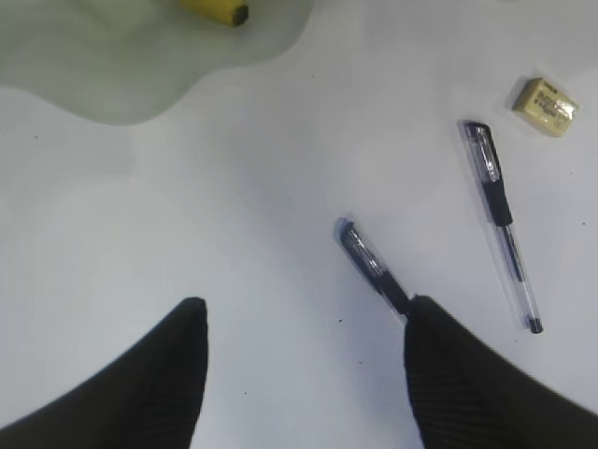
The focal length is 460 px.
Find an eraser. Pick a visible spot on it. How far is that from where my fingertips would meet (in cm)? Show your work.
Where the fingertips would meet: pixel (308, 330), depth ≈ 12.0 cm
Eraser: pixel (544, 105), depth ≈ 27.4 cm
Forward = object depth - fingertip depth = 27.4 - 12.0 = 15.4 cm
Right of the fingertips ≈ 14.2 cm
Down from the fingertips ≈ -9.3 cm
Distance = √(forward² + right² + down²) = √(15.4² + 14.2² + (-9.3)²) = 22.9 cm
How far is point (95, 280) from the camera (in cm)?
24.7
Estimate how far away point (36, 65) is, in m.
0.22
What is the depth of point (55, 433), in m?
0.06
